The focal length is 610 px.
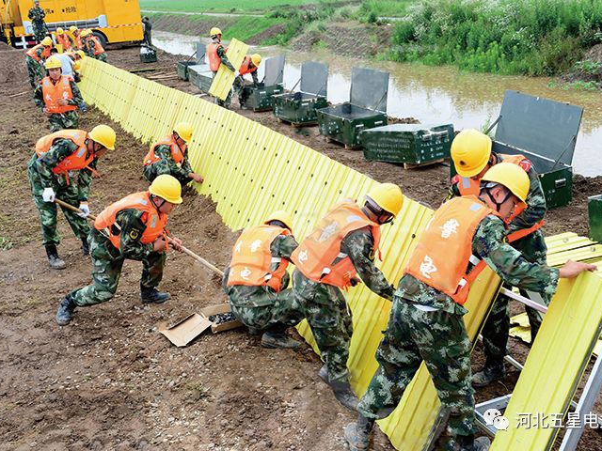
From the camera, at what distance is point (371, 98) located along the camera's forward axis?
1235 centimetres

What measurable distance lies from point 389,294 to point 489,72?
1917 centimetres

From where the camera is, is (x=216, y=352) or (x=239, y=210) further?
(x=239, y=210)

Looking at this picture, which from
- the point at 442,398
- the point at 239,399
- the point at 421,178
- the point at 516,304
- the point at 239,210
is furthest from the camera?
the point at 421,178

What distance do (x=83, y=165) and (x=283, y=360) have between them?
4.08 metres

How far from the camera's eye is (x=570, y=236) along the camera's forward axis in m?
7.64

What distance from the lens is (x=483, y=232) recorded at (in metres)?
3.58

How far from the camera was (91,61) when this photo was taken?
64.7 feet

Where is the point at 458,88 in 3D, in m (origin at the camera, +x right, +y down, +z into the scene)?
(5.08, -4.41, 19.55)

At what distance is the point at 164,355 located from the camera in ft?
19.1

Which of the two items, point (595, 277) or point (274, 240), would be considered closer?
point (595, 277)

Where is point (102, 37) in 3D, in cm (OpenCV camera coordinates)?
(-1064, -1009, 3240)

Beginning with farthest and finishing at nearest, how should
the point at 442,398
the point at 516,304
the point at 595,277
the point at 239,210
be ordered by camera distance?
1. the point at 239,210
2. the point at 516,304
3. the point at 442,398
4. the point at 595,277

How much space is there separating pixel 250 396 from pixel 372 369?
103cm

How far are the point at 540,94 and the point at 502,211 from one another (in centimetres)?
1520

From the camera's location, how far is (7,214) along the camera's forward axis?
10.3 meters

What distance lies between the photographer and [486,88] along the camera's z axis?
19.2m

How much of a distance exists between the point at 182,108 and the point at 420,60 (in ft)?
53.1

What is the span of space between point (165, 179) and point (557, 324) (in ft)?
13.0

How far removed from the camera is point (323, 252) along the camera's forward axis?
14.9ft

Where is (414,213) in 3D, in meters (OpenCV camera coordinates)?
(0.94, -0.10, 5.01)

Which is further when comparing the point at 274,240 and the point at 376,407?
the point at 274,240

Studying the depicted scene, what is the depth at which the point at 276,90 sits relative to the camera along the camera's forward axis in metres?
16.6
